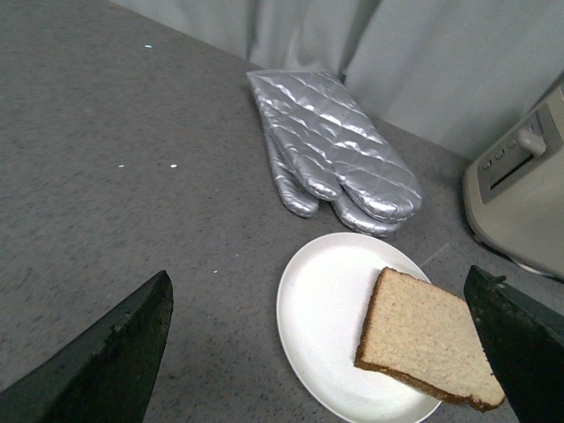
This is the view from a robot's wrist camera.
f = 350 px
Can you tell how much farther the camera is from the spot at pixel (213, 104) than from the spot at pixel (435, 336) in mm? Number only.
131
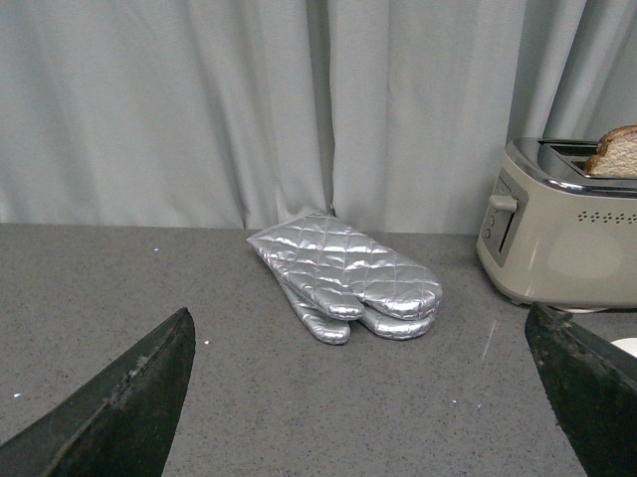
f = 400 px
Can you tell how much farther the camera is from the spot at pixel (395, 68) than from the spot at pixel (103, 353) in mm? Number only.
97
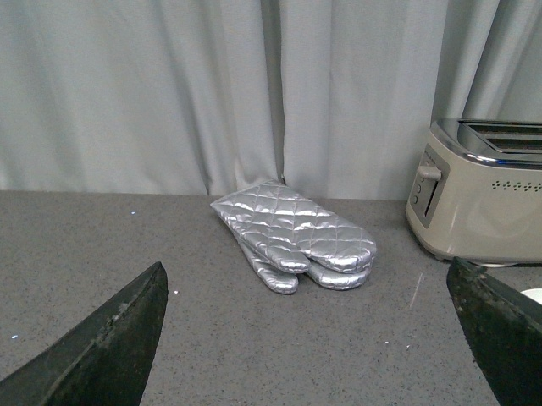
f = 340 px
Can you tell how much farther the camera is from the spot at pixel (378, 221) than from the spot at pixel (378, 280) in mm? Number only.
130
